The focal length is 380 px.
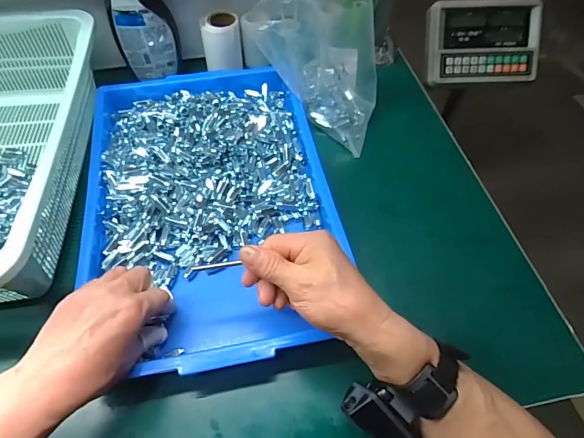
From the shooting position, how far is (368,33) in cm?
49.6

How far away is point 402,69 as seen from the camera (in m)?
0.651

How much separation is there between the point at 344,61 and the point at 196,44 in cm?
25.1

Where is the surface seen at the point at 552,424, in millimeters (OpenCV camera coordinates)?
(739, 585, 1094)

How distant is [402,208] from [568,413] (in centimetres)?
101.1

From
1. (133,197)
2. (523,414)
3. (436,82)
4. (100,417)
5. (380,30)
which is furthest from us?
(436,82)

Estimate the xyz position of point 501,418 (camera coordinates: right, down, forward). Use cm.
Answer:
(16.6, 15.8, 30.4)

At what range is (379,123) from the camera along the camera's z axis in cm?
57.8

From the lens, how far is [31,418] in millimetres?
254

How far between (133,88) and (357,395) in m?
0.512

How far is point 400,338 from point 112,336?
22.8 cm

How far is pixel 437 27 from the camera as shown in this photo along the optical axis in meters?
0.833

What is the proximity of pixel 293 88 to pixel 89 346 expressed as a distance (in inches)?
16.37

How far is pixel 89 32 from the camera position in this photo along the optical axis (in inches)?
19.80

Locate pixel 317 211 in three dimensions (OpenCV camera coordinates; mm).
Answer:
(32, -9, 475)

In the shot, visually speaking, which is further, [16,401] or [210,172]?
[210,172]

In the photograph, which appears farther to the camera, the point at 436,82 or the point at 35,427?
the point at 436,82

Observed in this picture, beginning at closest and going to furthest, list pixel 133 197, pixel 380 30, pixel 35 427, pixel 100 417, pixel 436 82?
pixel 35 427
pixel 100 417
pixel 133 197
pixel 380 30
pixel 436 82

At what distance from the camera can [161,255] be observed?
17.20 inches

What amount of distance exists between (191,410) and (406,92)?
21.36 inches

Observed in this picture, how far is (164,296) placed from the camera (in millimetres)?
362

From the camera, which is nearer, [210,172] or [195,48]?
[210,172]

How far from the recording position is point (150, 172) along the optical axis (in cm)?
47.4
